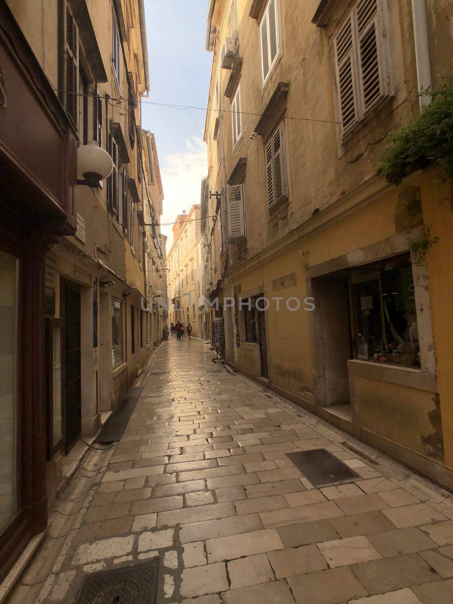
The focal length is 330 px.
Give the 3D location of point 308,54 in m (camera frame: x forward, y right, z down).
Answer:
(6.33, 1.58, -4.74)

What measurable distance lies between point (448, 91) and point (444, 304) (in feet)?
6.54

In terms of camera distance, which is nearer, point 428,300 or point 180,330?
point 428,300

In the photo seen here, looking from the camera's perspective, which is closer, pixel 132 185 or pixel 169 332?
pixel 132 185

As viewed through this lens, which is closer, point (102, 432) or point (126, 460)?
point (126, 460)

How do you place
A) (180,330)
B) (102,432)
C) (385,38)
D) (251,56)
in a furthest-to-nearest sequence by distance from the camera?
(180,330) → (251,56) → (102,432) → (385,38)

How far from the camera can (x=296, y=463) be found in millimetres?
4309

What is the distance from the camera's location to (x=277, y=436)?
529cm

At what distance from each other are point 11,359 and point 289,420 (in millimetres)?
4799

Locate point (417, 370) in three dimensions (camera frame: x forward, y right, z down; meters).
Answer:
(3.88, 2.23, 0.80)

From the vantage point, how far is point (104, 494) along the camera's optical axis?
12.0 ft

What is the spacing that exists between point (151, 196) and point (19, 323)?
20570 mm

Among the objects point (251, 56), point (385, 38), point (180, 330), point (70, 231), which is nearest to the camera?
point (70, 231)

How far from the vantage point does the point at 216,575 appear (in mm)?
2426

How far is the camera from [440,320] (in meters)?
3.53

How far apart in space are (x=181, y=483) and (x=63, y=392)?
1949 mm

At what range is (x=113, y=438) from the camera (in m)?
5.40

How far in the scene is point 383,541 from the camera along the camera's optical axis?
2.73 m

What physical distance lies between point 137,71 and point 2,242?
15597 mm

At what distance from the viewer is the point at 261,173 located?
932cm

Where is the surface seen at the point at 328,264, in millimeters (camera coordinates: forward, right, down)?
(5746, 1766, -652)

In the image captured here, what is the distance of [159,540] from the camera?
2838 millimetres

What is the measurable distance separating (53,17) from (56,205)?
2876 millimetres
